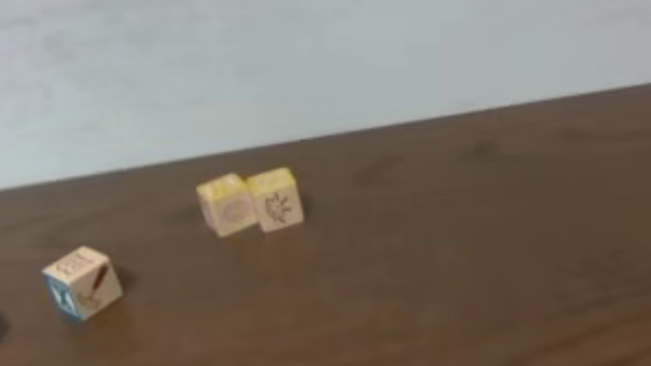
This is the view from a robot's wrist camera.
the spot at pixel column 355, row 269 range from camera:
17.0 in
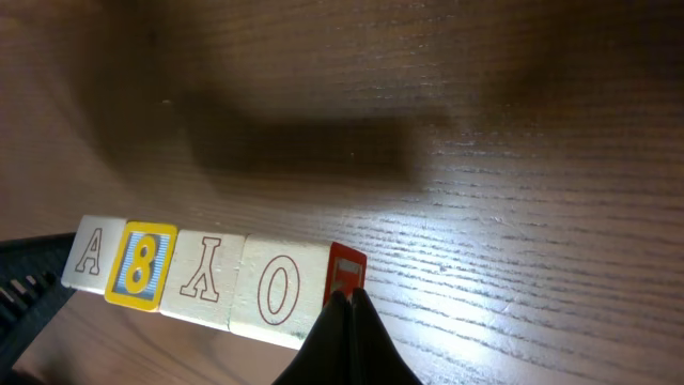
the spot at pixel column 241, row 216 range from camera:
7.7 in
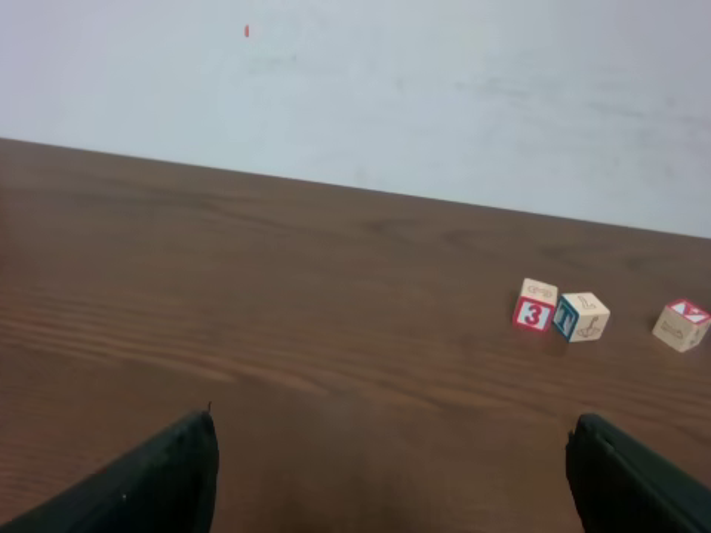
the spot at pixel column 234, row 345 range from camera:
13.9 in
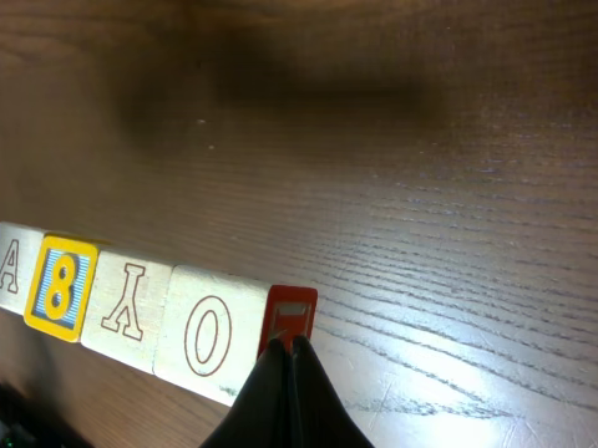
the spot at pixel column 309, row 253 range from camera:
8.9 in
